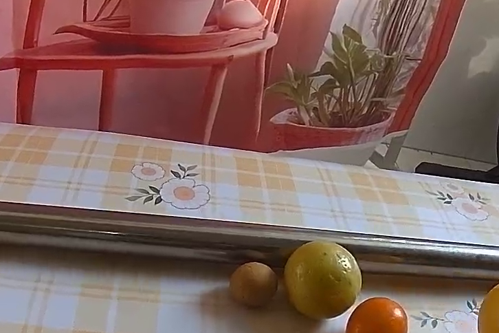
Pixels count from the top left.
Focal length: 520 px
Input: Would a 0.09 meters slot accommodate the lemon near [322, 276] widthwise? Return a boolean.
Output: True
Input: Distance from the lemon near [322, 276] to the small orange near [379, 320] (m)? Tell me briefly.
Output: Estimated: 0.042 meters.
